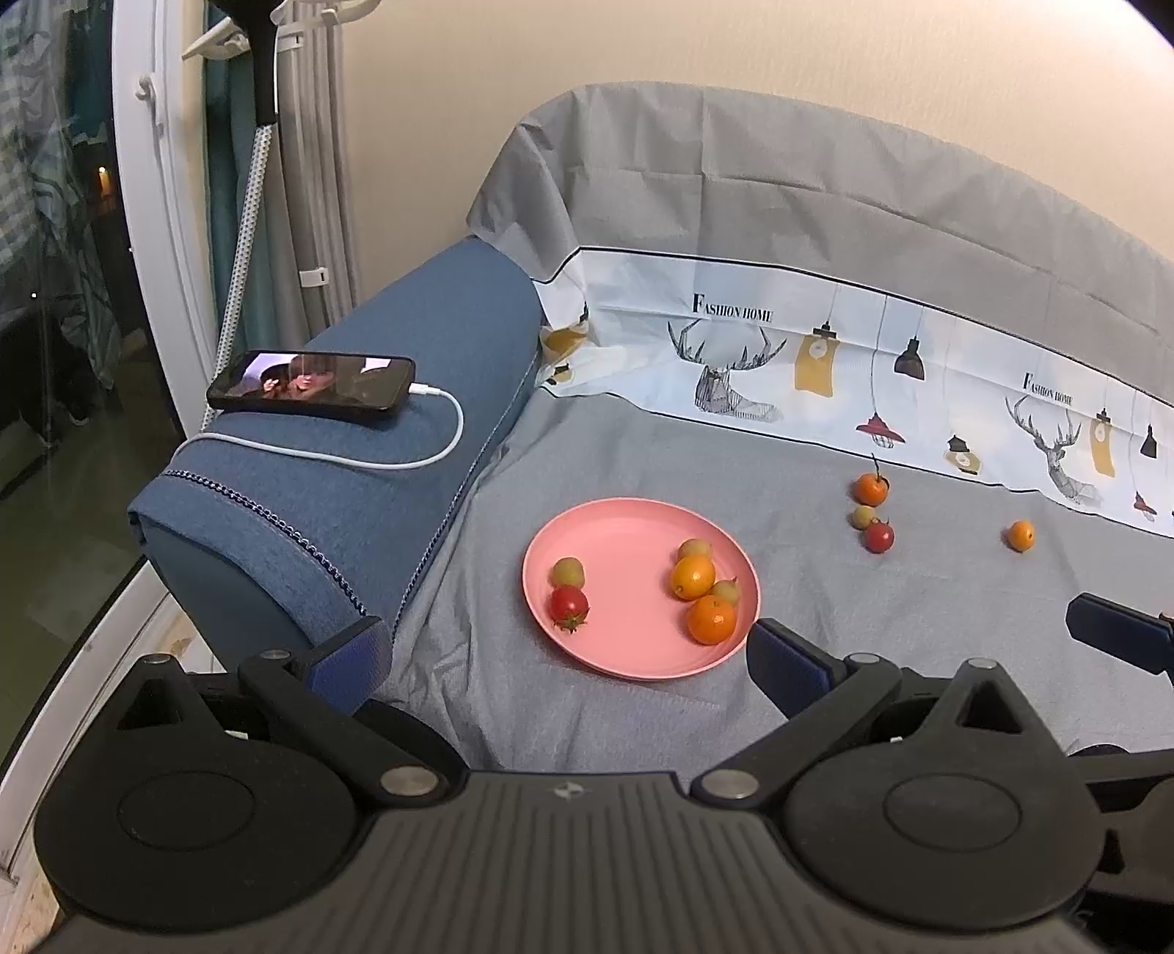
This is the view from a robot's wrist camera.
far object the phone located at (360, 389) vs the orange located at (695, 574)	orange
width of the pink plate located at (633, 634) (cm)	20
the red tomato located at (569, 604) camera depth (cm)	41
